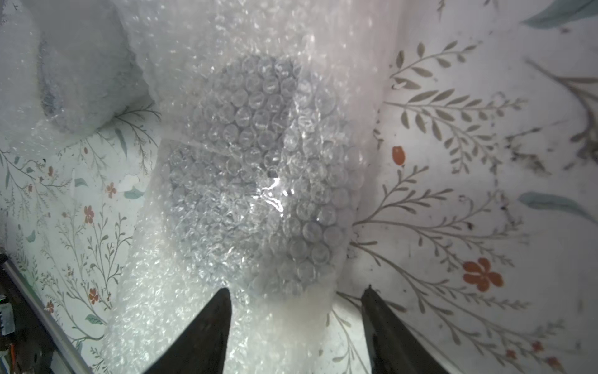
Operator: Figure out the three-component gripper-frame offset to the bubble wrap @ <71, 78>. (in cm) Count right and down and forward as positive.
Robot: (-16.3, -8.4, 10.2)
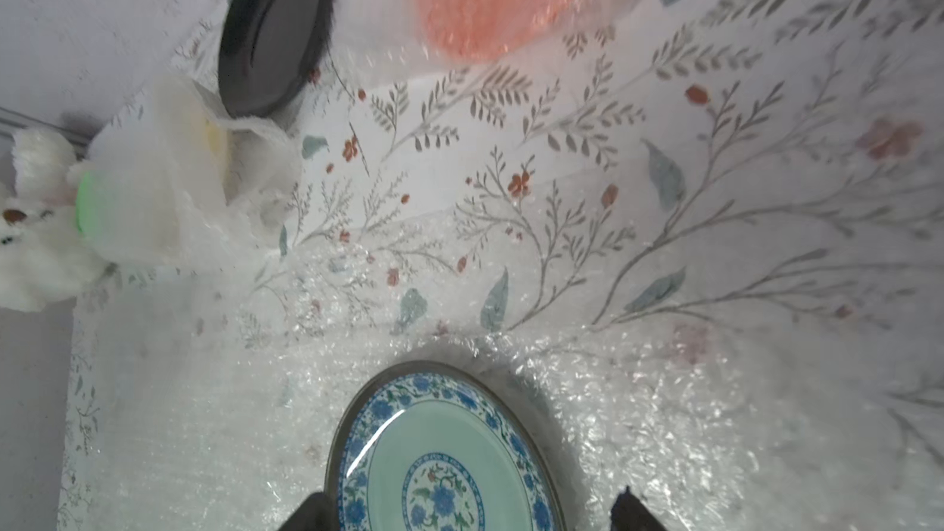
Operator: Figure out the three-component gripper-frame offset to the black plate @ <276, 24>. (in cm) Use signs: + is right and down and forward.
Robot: (-18.0, -13.0, 36.0)
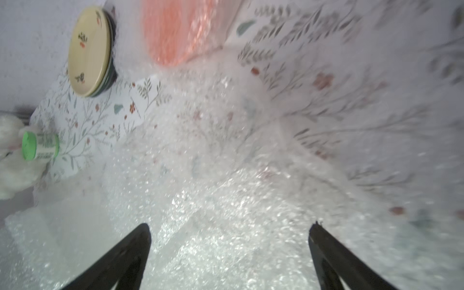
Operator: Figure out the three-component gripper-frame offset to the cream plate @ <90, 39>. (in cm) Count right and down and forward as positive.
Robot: (-28.0, -11.5, 30.8)
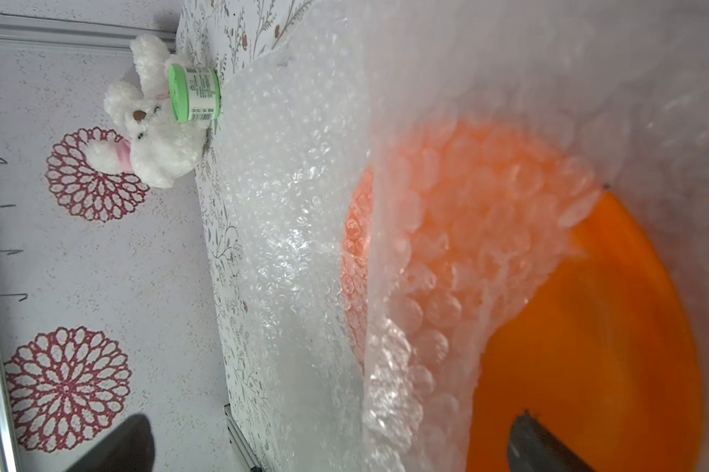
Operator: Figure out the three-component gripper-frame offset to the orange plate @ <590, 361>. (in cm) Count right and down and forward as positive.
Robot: (7.9, -0.6, 2.1)
